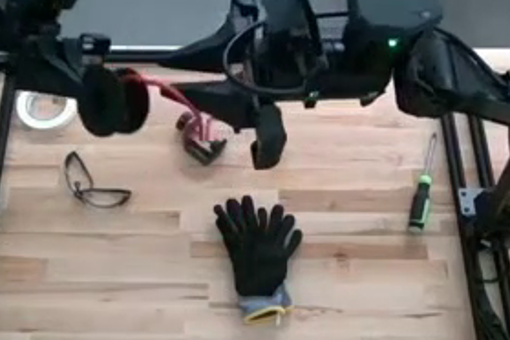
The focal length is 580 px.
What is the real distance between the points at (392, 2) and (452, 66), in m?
0.12
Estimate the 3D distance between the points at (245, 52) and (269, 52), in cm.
3.6
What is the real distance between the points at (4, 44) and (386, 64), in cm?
37.2
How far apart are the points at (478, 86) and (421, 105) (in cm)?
7.4
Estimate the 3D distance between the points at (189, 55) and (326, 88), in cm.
12.8
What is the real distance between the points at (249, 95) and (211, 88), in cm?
3.4
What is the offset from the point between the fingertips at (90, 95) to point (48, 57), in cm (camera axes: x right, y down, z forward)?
-4.2, -3.8, 0.1
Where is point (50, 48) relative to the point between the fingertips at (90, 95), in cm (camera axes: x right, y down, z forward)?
-4.1, -4.8, 0.7
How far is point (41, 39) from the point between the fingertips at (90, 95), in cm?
7.4
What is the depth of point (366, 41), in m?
0.47
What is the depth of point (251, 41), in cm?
53.3
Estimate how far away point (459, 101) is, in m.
0.54
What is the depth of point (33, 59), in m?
0.57
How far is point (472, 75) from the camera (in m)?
0.56
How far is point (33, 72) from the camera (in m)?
0.58
